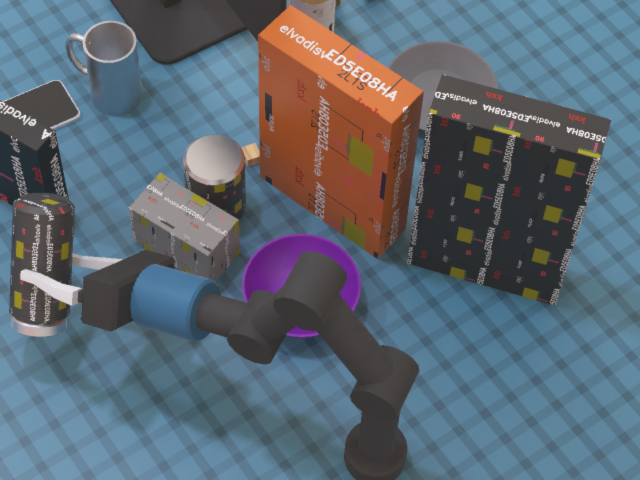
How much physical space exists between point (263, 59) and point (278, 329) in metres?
0.351

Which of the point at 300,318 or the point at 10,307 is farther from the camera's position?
the point at 10,307

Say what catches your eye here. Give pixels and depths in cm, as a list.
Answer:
- block (251, 154): 202.7 cm
- jar (42, 256): 176.9 cm

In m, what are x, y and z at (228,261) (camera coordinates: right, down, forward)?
(-0.112, 0.026, 1.946)

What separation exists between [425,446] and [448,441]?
28mm

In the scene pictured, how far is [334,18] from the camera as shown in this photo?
2.093 m

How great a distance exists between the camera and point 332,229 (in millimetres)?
1989

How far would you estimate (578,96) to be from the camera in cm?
210.7

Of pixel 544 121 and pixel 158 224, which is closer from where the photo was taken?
pixel 544 121

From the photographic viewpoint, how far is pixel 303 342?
1.904m

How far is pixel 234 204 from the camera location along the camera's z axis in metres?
1.945

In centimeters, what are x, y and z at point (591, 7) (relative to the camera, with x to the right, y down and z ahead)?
(37.2, -31.9, 218.7)

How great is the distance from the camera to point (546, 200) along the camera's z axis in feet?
5.782

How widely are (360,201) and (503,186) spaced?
20.1 centimetres

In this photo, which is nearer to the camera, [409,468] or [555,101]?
[409,468]

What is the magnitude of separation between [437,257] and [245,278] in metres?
0.234

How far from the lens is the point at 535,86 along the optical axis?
2114 mm

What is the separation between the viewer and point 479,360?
1.898 meters
